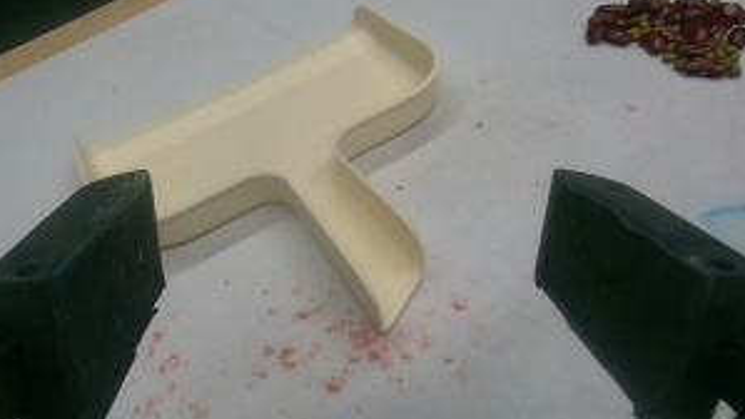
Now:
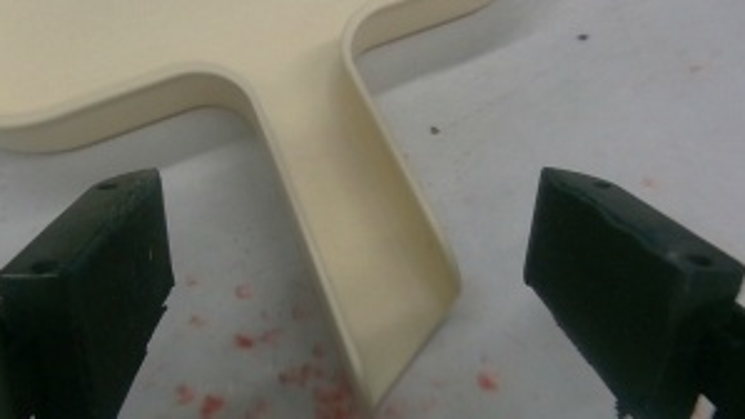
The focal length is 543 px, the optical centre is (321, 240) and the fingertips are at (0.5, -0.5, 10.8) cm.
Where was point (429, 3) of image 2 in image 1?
[381, 120]
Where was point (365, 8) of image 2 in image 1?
[344, 126]
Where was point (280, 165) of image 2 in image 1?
[311, 210]
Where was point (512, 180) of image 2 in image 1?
[454, 202]
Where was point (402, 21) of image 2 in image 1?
[370, 135]
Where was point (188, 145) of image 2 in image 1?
[255, 226]
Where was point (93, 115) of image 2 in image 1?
[198, 212]
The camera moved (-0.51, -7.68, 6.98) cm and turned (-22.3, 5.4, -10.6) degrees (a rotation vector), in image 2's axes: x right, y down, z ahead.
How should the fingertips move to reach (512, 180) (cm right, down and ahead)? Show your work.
Same point in image 1: (454, 202)
Lens distortion: small
With the camera's turn undone = (454, 202) rotated by (22.3, -5.4, 10.6) degrees = (437, 0)
Shift in y = 0 − 180 = -180 px
Pixels from centre = 0 − 240 = -240 px
Depth = (focal length × move down − pixels from centre × move ahead) ÷ shift = (543 × (-7.68) − (-240) × 6.98) ÷ (-180) = (-4170.24 − (-1675.2)) ÷ (-180) = -2495.04 ÷ (-180) = 13.9 cm
Right of the camera = (x − centre x) × depth ÷ focal length = (512 − 321) × 13.9 ÷ 543 = 4.9 cm
Down from the camera = (y − centre y) × depth ÷ focal length = (180 − 240) × 13.9 ÷ 543 = -1.5 cm
Offset = (right, down, depth) − fingertips = (4.9, -1.5, 13.9) − (0.5, -0.5, 10.8) = (4.4, -1.0, 3.1) cm
Would closing now pinch that exact spot? no
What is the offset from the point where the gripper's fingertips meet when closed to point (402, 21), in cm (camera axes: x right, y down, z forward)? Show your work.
Same point in image 1: (370, 135)
Lens distortion: small
With the camera's turn undone = (370, 135) rotated by (22.3, -5.4, 10.6) degrees = (366, -104)
Shift in y = -104 − 21 = -125 px
Pixels from centre = -104 − 240 = -344 px
Depth = (focal length × move down − pixels from centre × move ahead) ÷ shift = (543 × (-7.68) − (-344) × 6.98) ÷ (-125) = (-4170.24 − (-2401.12)) ÷ (-125) = -1769.12 ÷ (-125) = 14.2 cm
Right of the camera = (x − centre x) × depth ÷ focal length = (402 − 321) × 14.2 ÷ 543 = 2.1 cm
Down from the camera = (y − centre y) × depth ÷ focal length = (21 − 240) × 14.2 ÷ 543 = -5.7 cm
Offset = (right, down, depth) − fingertips = (2.1, -5.7, 14.2) − (0.5, -0.5, 10.8) = (1.6, -5.2, 3.4) cm
Would closing now pinch that exact spot? no
